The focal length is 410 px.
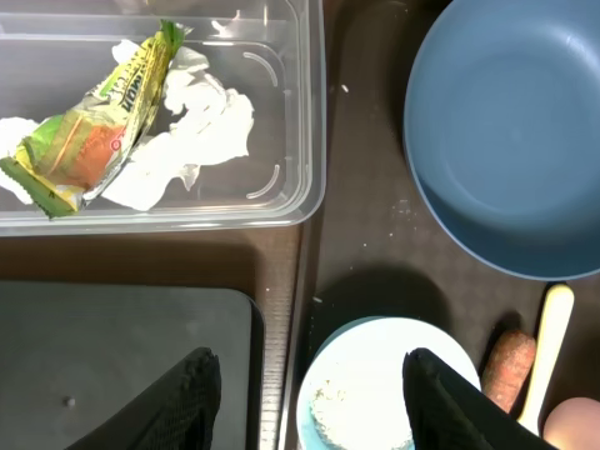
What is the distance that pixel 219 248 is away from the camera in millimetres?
291

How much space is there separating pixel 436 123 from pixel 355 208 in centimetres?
8.6

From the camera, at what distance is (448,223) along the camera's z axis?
265 millimetres

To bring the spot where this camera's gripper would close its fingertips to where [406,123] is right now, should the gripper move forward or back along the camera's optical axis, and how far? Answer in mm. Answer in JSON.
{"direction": "forward", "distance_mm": 152}

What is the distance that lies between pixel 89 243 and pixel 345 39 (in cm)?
23.1

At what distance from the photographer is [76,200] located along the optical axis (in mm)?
219

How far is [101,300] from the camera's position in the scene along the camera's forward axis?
286mm

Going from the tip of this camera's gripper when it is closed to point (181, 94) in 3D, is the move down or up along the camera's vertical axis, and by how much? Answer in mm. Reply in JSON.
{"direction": "up", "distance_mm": 111}

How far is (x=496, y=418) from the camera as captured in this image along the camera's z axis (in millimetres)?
61

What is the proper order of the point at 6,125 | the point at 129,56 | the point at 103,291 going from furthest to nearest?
the point at 103,291 > the point at 129,56 > the point at 6,125

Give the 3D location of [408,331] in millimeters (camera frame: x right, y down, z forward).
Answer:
(70, 69, 260)

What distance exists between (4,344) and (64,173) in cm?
14.4

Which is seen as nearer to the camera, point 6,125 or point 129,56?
point 6,125

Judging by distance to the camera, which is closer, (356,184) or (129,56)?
(129,56)

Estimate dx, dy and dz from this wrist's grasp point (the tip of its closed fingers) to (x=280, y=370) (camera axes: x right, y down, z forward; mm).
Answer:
(-15, 73, 202)

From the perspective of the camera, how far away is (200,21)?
0.281 m

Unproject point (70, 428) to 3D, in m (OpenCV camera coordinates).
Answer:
(-0.162, 0.144, 0.288)

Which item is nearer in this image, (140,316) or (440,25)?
(440,25)

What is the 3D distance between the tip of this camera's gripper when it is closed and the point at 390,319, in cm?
16.7

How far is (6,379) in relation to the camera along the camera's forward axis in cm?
28.3

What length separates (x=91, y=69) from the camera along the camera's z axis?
0.278 meters

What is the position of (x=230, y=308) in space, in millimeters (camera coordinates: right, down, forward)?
(-50, 60, 293)

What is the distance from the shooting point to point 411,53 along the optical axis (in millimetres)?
294

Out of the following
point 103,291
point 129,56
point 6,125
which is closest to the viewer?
point 6,125

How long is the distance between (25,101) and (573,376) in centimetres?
45.2

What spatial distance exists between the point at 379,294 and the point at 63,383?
0.233m

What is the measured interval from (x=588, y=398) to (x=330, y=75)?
0.319 meters
